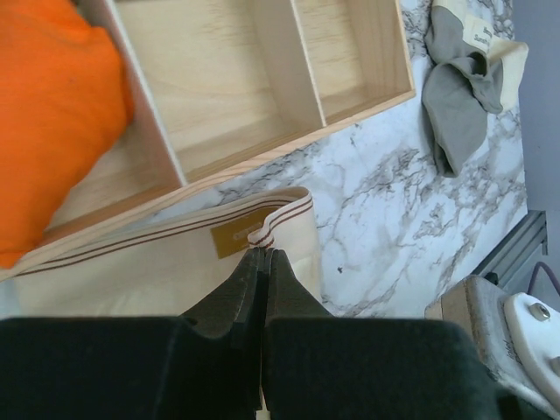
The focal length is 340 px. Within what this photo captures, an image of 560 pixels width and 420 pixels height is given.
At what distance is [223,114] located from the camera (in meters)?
0.24

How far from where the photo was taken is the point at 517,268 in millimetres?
588

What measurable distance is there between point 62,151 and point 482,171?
516 mm

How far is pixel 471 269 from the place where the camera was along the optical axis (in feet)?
1.61

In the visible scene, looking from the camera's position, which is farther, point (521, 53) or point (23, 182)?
point (521, 53)

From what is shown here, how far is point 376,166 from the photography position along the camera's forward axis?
0.35m

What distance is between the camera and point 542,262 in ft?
2.16

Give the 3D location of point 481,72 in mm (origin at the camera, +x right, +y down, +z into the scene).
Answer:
(230, -164, 392)

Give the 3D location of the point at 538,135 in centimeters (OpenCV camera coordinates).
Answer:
(43.0, -13.3, 57.0)

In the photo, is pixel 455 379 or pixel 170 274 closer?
pixel 455 379

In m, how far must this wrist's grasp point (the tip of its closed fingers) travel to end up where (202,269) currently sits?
0.11

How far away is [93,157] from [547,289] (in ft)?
2.66

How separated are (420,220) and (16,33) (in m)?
0.39

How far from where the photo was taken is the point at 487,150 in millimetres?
494

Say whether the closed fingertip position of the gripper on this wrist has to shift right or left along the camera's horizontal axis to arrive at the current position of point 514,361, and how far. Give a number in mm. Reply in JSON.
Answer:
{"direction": "right", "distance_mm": 67}

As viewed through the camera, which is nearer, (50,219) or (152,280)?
(50,219)

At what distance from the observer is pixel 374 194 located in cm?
35.0

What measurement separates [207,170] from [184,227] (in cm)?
4.7

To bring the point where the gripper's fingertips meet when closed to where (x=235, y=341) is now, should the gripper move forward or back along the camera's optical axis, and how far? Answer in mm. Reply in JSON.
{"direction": "back", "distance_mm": 96}

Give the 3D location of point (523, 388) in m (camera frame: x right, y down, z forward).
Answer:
(0.057, 0.041, 0.080)

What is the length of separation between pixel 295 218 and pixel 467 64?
33.6 centimetres

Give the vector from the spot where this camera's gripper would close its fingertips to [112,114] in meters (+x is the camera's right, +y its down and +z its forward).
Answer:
(-0.076, -0.067, 0.015)

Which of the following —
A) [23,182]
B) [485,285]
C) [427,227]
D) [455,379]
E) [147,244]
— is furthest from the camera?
[427,227]

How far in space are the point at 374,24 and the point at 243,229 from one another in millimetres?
208

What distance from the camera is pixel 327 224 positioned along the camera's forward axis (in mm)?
314

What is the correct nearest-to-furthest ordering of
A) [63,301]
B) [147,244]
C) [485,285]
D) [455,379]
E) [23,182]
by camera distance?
[455,379] < [485,285] < [23,182] < [63,301] < [147,244]

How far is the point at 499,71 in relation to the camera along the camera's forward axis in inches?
16.67
